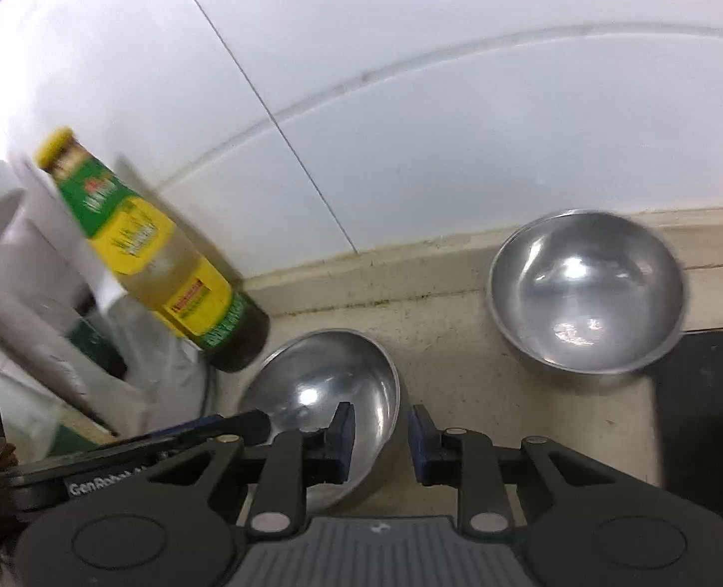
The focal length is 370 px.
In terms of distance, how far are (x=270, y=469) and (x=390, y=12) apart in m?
0.20

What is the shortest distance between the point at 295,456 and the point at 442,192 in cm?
19.6

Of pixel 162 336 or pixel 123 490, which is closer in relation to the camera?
pixel 123 490

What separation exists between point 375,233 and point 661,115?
21.2 centimetres

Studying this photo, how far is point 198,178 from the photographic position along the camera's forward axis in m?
0.27

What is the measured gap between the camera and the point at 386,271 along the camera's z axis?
0.28 meters

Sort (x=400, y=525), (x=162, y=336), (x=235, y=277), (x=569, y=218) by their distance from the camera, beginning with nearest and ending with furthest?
(x=400, y=525)
(x=569, y=218)
(x=162, y=336)
(x=235, y=277)

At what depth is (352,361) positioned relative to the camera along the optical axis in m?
0.20

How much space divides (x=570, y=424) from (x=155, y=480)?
19.4 cm

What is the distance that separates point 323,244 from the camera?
294 mm

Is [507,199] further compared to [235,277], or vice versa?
[235,277]

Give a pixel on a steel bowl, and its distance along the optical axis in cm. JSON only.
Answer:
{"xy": [326, 389], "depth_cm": 21.0}

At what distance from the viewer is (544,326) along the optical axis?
18.8cm

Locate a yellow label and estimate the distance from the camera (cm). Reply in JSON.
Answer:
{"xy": [134, 236], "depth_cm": 23.6}

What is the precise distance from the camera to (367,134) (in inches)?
8.40

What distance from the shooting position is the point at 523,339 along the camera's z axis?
0.595 feet

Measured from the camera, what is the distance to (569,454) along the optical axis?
2.91 inches

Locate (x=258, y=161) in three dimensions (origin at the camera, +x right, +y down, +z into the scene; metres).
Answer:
(-0.073, -0.094, 0.247)

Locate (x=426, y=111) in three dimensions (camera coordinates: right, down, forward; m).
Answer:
(0.035, -0.104, 0.192)
